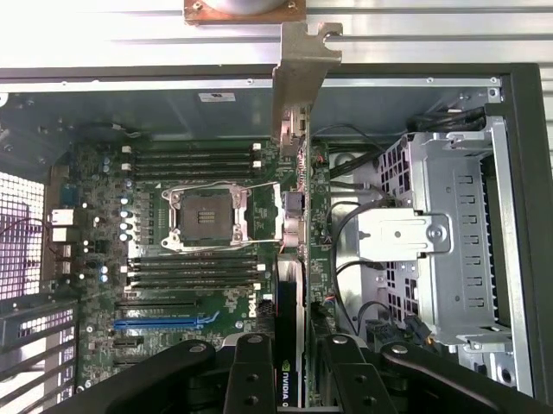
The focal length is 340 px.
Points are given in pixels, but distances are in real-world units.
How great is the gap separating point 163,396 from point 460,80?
292mm

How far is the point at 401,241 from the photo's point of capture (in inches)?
12.21

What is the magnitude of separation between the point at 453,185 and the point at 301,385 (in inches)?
10.33

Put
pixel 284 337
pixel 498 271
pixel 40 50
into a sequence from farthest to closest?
pixel 40 50 → pixel 498 271 → pixel 284 337

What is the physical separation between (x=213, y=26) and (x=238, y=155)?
187mm

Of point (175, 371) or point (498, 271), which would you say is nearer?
point (175, 371)

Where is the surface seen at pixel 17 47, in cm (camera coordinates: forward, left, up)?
(43.4, 33.2, 21.2)

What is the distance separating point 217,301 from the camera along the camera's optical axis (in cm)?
37.9

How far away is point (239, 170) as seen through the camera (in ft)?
1.292

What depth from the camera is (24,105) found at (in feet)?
0.892

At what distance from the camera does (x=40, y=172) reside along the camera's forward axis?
34.0cm

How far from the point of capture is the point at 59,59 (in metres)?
0.430

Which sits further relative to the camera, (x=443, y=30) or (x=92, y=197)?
(x=443, y=30)

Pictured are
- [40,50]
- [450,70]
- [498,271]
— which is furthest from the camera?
[40,50]

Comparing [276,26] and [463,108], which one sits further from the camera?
[276,26]

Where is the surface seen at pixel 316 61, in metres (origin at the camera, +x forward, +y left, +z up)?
(0.124, -0.015, 0.055)

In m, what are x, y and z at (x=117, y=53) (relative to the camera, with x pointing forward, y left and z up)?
(0.434, 0.205, 0.204)

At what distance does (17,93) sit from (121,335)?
257mm

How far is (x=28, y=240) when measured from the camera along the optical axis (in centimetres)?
32.7

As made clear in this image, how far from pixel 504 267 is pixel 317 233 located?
18.2 centimetres

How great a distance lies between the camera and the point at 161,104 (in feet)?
0.953

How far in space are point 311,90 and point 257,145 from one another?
0.799 feet

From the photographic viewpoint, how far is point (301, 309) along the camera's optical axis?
0.434ft
